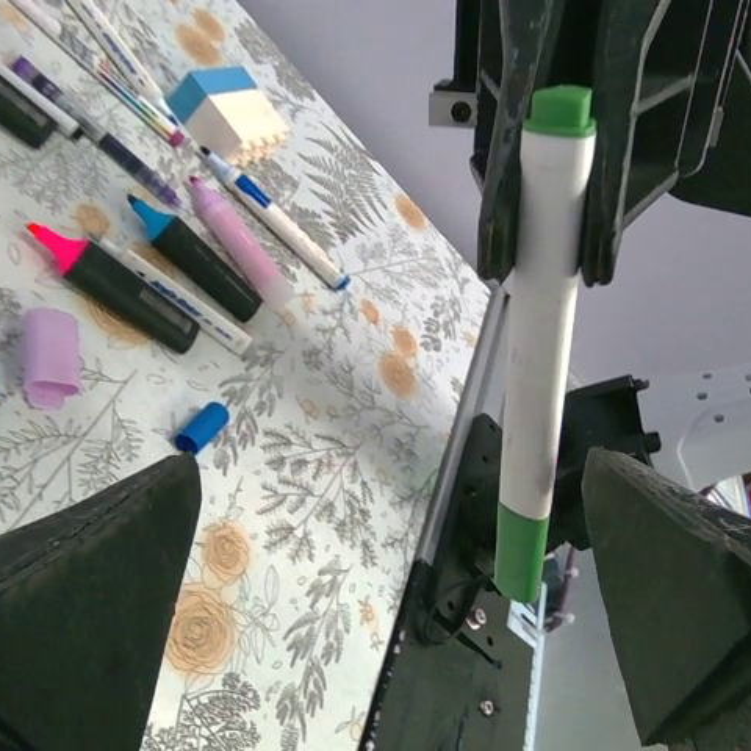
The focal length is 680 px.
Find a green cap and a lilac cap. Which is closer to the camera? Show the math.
Green cap: pixel (560, 118), depth ≈ 12.0 cm
Lilac cap: pixel (49, 324), depth ≈ 30.7 cm
Depths: 12.0 < 30.7
Closer to the camera: green cap
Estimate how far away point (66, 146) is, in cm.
38.5
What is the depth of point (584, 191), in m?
0.119
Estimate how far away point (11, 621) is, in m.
0.077
